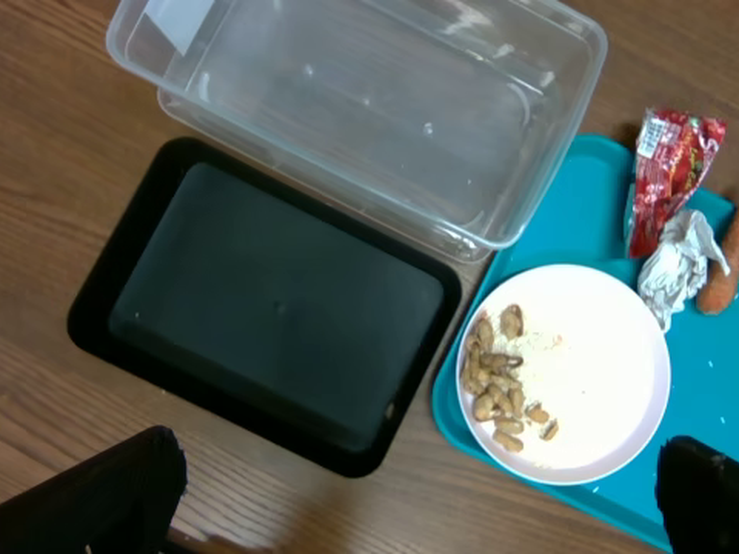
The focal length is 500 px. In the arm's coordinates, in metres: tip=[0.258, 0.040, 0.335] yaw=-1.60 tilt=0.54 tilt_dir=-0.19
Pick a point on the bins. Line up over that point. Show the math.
Bins: pixel (274, 316)
Going straight down, the gripper lands at: (381, 345)
Gap right in the picture ≈ -0.092 m
Gap up in the picture ≈ 0.024 m
Picture right, in the arm's axes = (cos(yaw), sin(yaw)) = (cos(-1.60), sin(-1.60)) = (-0.029, -1.000)
Picture up, in the arm's axes = (-sin(yaw), cos(yaw)) = (1.000, -0.029)
Move = gap right × picture right + gap up × picture up = -0.092 × (-0.029, -1.000) + 0.024 × (1.000, -0.029) = (0.027, 0.091) m
Goal = tip + move = (0.258, 0.040) + (0.027, 0.091) = (0.285, 0.131) m
Distance to move = √(0.027² + 0.091²) = 0.095 m
Lined up before moving (within 0.02 m)? 0.095 ≥ 0.02, so no
